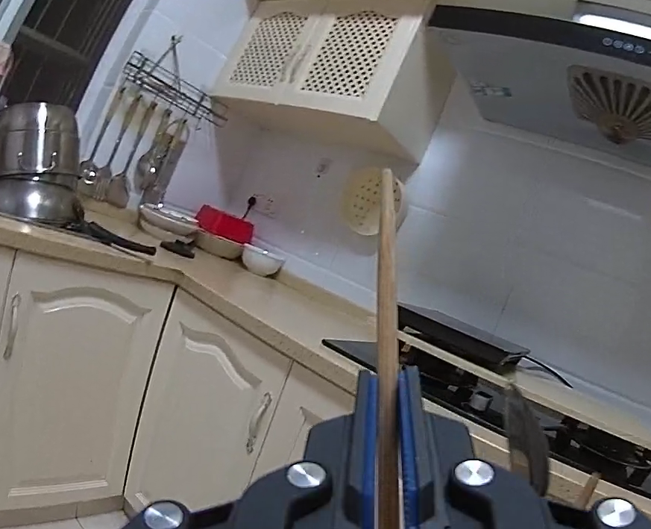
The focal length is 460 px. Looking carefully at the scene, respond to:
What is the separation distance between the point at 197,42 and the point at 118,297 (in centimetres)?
100.2

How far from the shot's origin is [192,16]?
1.421 meters

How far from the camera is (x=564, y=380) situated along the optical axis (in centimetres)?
108.1

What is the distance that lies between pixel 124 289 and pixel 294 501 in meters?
1.023

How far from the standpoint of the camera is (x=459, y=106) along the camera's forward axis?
4.569 ft

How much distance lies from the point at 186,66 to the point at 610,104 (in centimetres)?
136.5

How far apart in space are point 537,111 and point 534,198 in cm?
25.4

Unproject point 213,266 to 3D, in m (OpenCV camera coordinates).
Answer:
(-0.346, 0.006, 1.392)

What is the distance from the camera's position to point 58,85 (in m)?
1.253

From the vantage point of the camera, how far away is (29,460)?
0.866 meters

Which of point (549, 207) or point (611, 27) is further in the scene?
point (549, 207)

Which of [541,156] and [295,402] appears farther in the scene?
[541,156]

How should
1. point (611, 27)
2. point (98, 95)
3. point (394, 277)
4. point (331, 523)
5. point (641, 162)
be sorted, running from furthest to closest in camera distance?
1. point (98, 95)
2. point (641, 162)
3. point (611, 27)
4. point (394, 277)
5. point (331, 523)

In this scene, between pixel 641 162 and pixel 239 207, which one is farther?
pixel 239 207

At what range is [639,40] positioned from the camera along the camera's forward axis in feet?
2.161

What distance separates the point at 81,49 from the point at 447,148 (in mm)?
1287

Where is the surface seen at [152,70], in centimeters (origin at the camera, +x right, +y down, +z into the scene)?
(-60.7, -65.4, 139.4)

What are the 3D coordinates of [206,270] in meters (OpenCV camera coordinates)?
(-0.338, 0.016, 1.277)

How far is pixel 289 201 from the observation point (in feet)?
5.595

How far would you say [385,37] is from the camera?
121.5cm

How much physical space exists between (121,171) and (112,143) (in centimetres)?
10.4

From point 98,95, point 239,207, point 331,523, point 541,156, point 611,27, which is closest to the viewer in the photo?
point 331,523

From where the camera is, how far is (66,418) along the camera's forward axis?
940 millimetres
